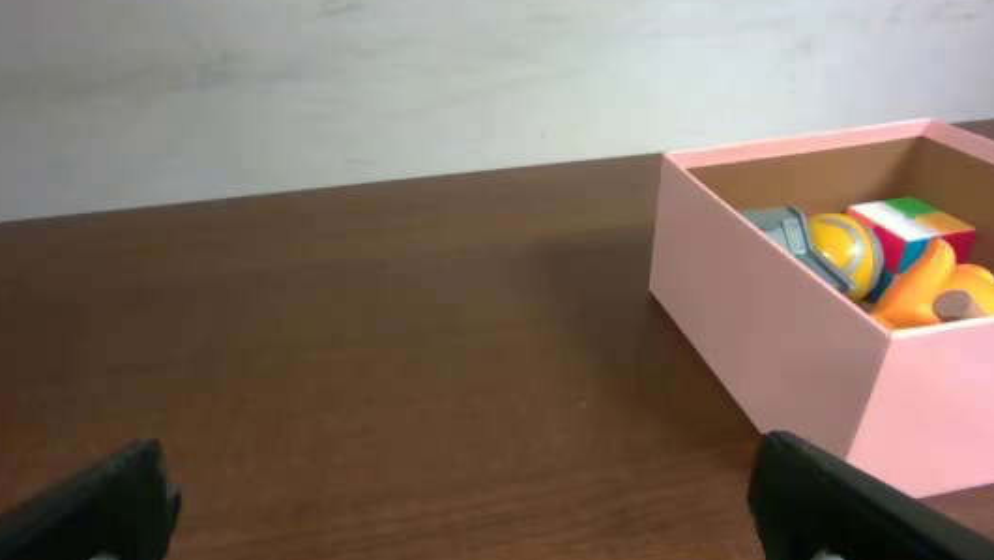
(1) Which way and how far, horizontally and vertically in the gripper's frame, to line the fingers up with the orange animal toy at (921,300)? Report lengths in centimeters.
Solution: right by 21.6 centimeters, down by 7.4 centimeters
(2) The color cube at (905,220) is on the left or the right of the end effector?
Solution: right
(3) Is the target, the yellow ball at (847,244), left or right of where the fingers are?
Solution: right
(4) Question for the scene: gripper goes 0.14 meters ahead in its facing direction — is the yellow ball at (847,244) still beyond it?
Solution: yes
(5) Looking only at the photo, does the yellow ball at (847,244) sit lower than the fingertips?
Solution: no
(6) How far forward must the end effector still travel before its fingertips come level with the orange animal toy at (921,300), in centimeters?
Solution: around 17.7 centimeters
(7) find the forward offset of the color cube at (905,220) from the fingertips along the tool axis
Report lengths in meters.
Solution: around 0.284 meters
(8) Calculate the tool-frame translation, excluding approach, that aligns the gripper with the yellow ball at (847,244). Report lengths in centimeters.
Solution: right by 22.7 centimeters, down by 8.2 centimeters
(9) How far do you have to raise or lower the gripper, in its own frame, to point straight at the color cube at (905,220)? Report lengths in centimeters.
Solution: down by 7.8 centimeters
